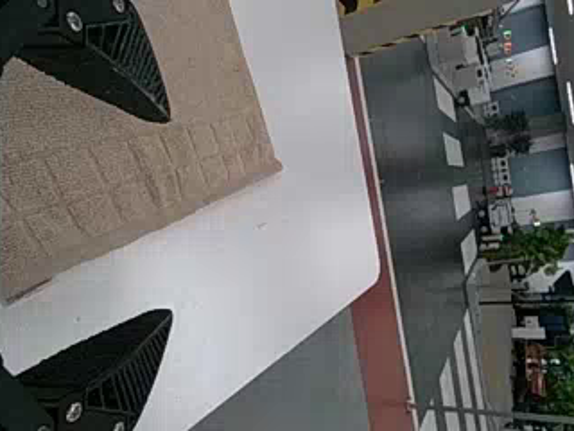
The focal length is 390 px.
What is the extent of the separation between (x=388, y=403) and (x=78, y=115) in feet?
9.98

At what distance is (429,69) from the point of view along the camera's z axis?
19.625 ft

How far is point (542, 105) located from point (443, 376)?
39.604ft

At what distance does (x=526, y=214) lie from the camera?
13102mm

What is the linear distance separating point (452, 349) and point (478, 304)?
6.156 feet

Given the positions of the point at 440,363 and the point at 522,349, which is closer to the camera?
the point at 440,363

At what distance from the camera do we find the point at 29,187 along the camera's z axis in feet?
0.77

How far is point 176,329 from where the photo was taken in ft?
1.00

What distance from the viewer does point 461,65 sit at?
7503 millimetres

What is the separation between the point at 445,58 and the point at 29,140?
7.30 metres

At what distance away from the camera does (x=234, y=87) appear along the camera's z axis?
0.39 metres

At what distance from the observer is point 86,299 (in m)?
0.25

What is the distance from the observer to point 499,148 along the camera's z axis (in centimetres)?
1317.2

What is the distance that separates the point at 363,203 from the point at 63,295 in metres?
0.49

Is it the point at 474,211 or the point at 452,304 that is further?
the point at 474,211

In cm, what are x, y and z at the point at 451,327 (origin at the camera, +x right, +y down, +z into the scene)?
(207.9, 142.0, 474.3)

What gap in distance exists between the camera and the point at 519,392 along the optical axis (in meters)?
9.20

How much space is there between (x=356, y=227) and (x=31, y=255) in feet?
1.50

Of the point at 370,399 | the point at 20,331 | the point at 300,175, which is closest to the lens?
the point at 20,331

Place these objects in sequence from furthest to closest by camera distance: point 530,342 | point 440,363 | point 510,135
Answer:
1. point 510,135
2. point 530,342
3. point 440,363

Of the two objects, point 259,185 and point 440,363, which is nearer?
point 259,185

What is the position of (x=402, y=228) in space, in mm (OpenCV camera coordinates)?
(1109, 128, 3632)

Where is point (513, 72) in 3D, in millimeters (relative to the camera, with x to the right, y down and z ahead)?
(7664, -4826, 12385)
